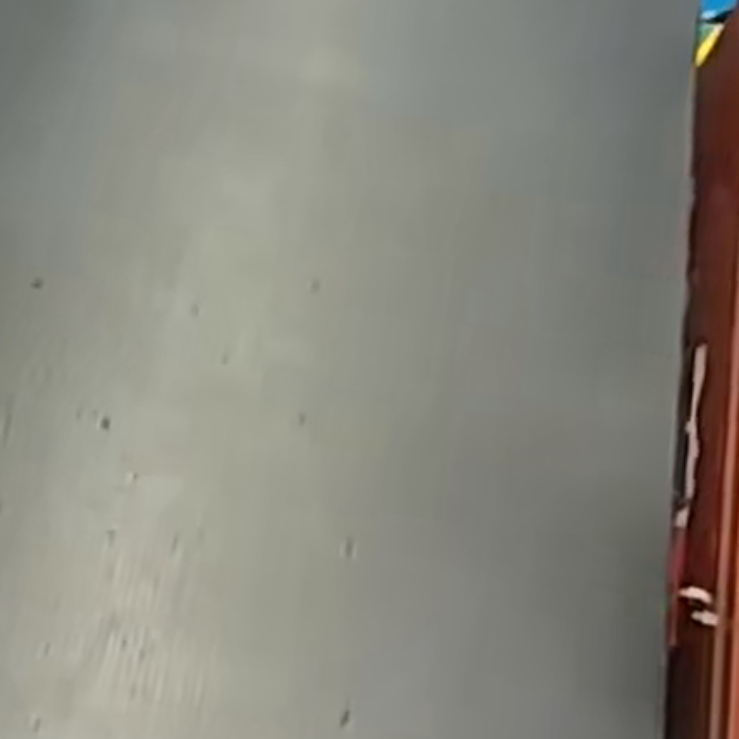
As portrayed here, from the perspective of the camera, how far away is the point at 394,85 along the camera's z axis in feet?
1.828

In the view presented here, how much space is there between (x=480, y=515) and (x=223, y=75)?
0.226 meters

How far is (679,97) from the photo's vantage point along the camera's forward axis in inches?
21.48

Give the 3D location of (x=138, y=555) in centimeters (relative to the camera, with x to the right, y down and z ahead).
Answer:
(-8.5, 6.8, 45.7)

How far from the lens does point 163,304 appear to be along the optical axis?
19.61 inches

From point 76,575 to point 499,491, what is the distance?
16.0 centimetres

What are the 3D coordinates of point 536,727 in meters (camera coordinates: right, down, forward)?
(0.054, 0.120, 0.449)

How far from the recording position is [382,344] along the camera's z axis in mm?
508

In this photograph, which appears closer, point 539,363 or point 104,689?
point 104,689

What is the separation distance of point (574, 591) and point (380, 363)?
4.37 inches

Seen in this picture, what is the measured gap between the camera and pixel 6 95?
1.731ft

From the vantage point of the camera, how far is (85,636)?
445 millimetres

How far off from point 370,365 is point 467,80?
0.146 m

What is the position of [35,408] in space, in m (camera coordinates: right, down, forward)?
(-0.129, 0.015, 0.471)

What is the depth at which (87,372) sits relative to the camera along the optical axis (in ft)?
1.573

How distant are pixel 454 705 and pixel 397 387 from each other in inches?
4.71

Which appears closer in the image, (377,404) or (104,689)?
(104,689)

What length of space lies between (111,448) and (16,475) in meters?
0.037

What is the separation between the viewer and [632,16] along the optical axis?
0.562 metres

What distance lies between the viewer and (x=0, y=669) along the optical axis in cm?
43.7
